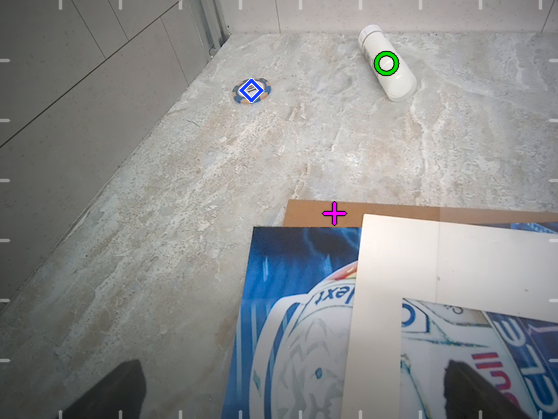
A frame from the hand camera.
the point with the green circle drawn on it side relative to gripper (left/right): right
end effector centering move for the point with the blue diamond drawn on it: left: 0.039m; up: 0.027m
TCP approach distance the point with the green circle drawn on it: 0.242m
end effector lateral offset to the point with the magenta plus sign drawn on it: right: 0.031m
